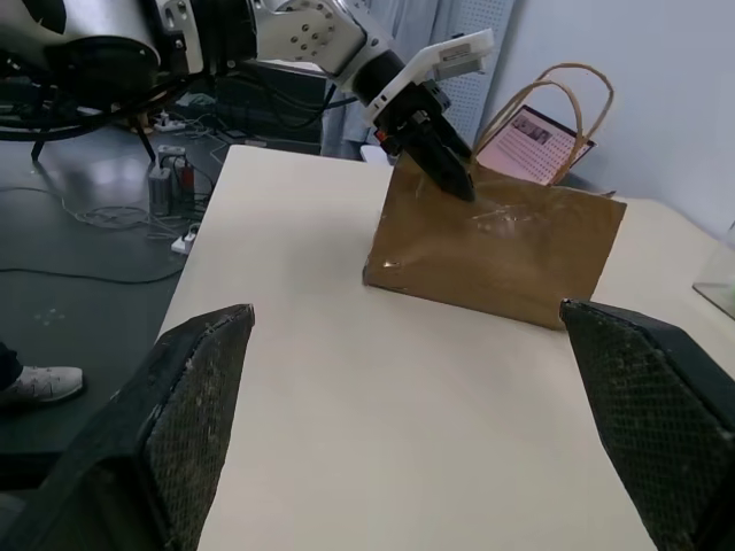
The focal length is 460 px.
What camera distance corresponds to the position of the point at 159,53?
0.29 m

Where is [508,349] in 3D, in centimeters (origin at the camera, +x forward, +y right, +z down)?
(37.6, 12.2, 6.1)

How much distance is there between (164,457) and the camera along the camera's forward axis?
6.1 centimetres

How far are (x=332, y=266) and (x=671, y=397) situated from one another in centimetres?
37.7

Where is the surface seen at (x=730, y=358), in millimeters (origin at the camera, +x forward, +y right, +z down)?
(427, 352, 78)

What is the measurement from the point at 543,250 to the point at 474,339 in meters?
0.10

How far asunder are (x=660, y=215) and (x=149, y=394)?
0.85m

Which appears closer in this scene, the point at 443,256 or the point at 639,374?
the point at 639,374

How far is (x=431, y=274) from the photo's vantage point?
405 mm

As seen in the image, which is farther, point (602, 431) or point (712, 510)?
point (602, 431)

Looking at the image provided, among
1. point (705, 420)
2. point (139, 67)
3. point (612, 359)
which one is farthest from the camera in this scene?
point (139, 67)

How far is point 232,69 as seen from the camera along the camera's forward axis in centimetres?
32.7

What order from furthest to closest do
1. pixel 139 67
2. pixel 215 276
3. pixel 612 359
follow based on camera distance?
1. pixel 215 276
2. pixel 139 67
3. pixel 612 359

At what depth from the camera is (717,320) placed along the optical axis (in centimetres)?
47.9

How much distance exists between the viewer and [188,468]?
0.222ft

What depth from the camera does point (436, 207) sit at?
387 millimetres

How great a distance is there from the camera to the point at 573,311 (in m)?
0.10

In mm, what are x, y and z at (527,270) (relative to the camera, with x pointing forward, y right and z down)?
(395, 145, -5)

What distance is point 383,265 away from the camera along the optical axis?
0.41m

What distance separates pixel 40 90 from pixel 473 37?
28.9 centimetres

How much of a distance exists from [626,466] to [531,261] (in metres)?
0.33

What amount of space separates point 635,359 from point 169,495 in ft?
0.25

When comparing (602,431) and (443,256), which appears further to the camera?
(443,256)
